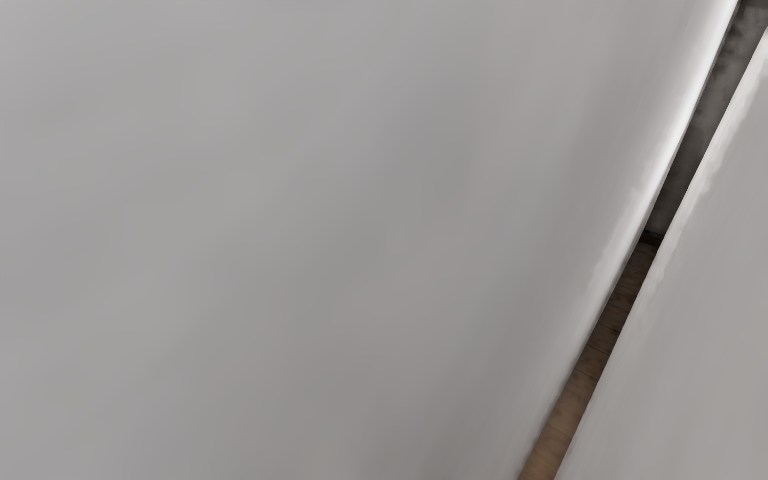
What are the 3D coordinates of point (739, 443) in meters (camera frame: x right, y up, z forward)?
(0.079, -0.045, 0.089)

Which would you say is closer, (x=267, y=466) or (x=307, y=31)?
(x=307, y=31)

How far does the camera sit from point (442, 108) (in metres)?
0.130

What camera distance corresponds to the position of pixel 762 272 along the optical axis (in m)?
0.130

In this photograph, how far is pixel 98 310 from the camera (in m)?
0.068

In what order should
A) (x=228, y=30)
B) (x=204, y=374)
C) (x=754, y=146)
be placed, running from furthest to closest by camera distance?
(x=754, y=146) > (x=204, y=374) > (x=228, y=30)

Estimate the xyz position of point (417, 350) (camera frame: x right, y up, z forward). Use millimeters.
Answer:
(16, -53, 193)

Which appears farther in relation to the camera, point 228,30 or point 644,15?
point 644,15

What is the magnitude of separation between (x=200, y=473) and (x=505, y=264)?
0.205 m

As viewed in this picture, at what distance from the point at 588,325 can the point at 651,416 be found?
4.246 ft

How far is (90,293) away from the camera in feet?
0.218

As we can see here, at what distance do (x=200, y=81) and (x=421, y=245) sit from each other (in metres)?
0.103

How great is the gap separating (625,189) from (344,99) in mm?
710

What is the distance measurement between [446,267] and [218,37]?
5.39 inches

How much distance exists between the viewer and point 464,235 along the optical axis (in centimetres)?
18.6

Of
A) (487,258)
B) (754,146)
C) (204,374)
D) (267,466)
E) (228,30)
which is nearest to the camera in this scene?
(228,30)

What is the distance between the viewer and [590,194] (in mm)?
415

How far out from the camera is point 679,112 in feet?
3.282

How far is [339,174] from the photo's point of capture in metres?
0.103

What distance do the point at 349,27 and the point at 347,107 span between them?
1.7 centimetres

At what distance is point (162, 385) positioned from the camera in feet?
0.277

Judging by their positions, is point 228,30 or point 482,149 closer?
point 228,30

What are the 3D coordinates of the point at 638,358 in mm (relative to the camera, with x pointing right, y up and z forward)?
(261, -121, 409)
